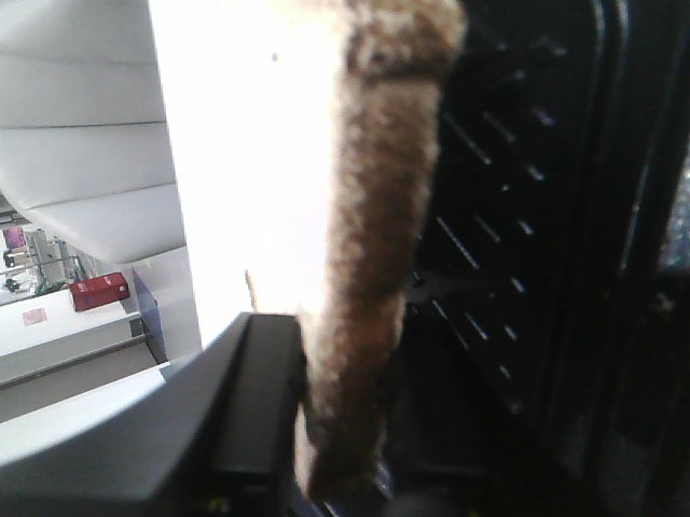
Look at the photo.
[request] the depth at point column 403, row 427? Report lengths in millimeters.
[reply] 81 mm.
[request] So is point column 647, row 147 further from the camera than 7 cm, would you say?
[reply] Yes.
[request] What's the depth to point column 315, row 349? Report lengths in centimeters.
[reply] 9.5 cm.
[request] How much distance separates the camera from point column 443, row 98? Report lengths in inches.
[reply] 4.8 in.
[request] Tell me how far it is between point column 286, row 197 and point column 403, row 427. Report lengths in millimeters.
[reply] 52 mm.
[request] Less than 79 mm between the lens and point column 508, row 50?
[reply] No.
